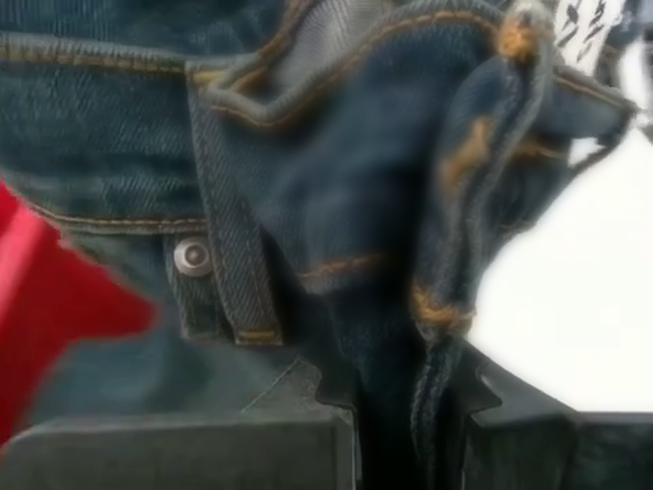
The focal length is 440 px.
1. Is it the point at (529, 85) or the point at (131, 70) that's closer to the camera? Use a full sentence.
When the point at (529, 85) and the point at (131, 70) are compared by distance to the camera, the closer is the point at (529, 85).
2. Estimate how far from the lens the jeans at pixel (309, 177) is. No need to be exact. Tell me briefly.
The jeans at pixel (309, 177) sit 3 inches from the camera.
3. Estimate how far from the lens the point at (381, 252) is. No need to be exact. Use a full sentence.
From the viewpoint of this photo, the point at (381, 252) is 3 inches away.
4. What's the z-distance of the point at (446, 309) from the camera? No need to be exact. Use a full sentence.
Seen from the camera, the point at (446, 309) lies at a depth of 3 inches.
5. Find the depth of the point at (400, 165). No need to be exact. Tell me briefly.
The depth of the point at (400, 165) is 3 inches.
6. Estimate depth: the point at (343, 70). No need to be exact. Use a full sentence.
The point at (343, 70) lies at roughly 3 inches from the camera.
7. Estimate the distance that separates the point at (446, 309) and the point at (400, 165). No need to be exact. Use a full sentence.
The real-world distance between the point at (446, 309) and the point at (400, 165) is approximately 1 inch.
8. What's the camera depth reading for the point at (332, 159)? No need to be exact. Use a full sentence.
From the viewpoint of this photo, the point at (332, 159) is 3 inches away.
